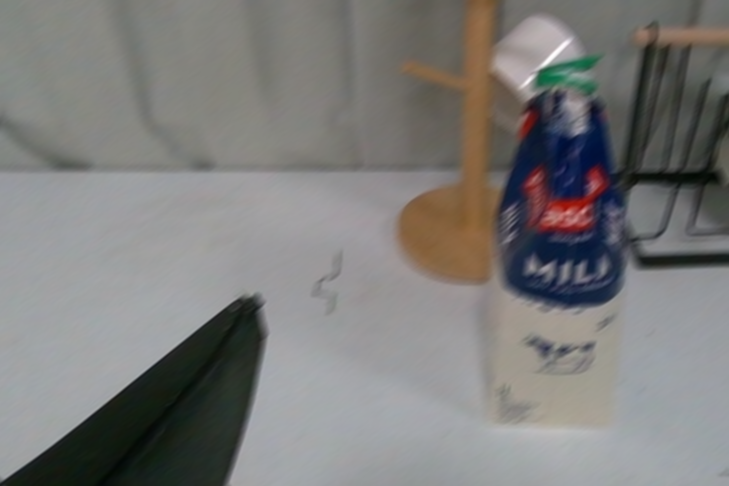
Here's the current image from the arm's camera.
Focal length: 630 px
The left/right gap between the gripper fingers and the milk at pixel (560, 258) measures 4.4 centimetres right.
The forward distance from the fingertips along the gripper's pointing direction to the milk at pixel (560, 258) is 16.3 centimetres.
